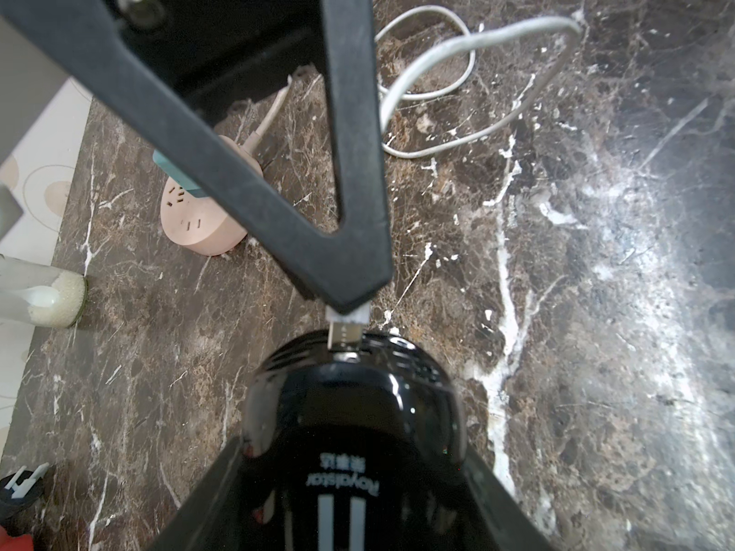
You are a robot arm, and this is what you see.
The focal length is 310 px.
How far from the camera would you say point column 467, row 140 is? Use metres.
0.216 m.
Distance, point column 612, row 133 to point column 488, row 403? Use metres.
0.160 m.
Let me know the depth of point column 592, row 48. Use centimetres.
20.1 cm.
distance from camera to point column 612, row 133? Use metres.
0.186 m.
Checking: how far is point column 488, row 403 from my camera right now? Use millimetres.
176 mm.
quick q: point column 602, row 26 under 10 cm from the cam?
No.
